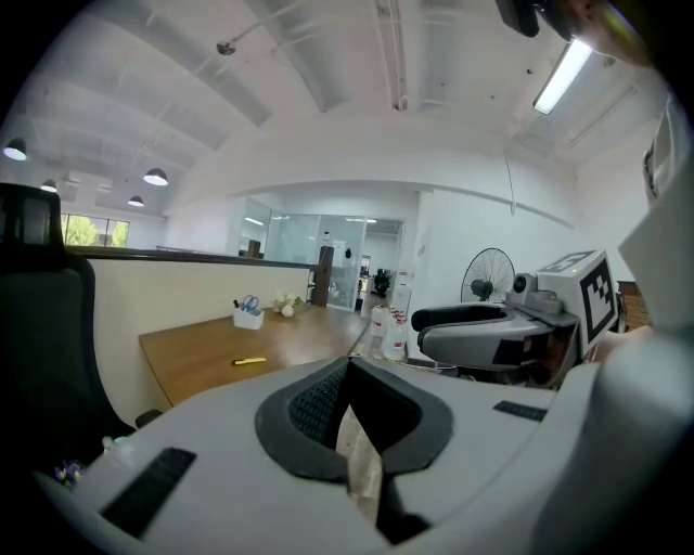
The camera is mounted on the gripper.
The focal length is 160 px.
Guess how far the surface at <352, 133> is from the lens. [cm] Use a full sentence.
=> The camera sees the surface at <352, 133> at a depth of 190.9 cm.
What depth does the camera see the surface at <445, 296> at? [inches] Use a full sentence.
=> The camera sees the surface at <445, 296> at a depth of 64.5 in.
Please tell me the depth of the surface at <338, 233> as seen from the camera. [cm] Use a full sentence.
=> From where the picture was taken, the surface at <338, 233> is about 399.5 cm away.
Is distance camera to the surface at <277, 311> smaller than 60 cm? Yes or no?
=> No.
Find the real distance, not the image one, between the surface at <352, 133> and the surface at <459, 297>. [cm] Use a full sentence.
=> Measured point to point, the surface at <352, 133> and the surface at <459, 297> are 258.2 cm apart.
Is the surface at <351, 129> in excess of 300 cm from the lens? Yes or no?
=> No.
